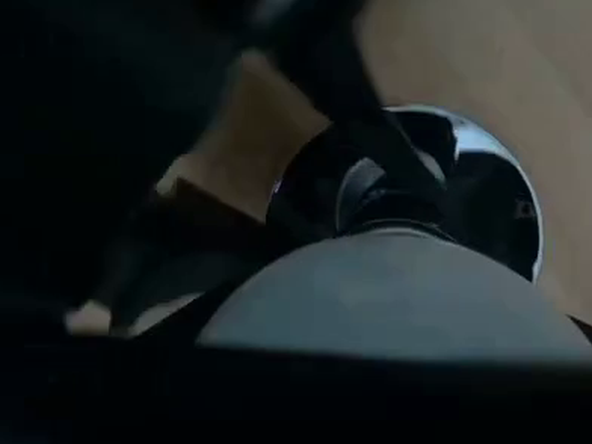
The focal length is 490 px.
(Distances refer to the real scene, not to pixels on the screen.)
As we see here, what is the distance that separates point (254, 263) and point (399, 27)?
103mm

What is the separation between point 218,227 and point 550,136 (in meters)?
0.125

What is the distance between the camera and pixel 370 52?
0.582 feet

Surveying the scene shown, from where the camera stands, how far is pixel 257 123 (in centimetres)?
18.9

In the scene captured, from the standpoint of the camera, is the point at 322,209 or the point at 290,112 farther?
the point at 290,112

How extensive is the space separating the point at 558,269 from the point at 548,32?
0.284 feet

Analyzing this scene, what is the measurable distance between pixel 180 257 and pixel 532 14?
14.4 cm

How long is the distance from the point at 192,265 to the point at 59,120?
0.072 m

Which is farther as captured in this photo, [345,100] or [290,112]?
[290,112]

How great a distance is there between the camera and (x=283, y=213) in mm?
159

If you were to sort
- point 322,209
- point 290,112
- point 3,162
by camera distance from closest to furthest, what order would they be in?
point 3,162
point 322,209
point 290,112

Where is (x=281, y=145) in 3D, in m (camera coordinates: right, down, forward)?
(-0.005, -0.029, 0.189)

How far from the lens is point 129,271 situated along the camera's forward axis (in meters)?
0.118

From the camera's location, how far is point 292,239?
0.466 ft

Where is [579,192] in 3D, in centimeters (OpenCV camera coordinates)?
(10.4, -1.1, 17.4)

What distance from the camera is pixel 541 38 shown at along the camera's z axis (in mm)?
166

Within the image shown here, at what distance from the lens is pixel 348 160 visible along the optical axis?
0.165 metres

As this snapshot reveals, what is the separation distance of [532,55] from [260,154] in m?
0.105

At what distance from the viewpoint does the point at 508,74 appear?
0.170 m

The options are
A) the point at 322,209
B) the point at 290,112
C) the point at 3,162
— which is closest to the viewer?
the point at 3,162

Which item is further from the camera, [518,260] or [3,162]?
[518,260]

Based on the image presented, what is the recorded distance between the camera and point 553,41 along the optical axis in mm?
165

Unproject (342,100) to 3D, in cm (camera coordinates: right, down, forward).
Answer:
(1.1, -2.9, 11.6)
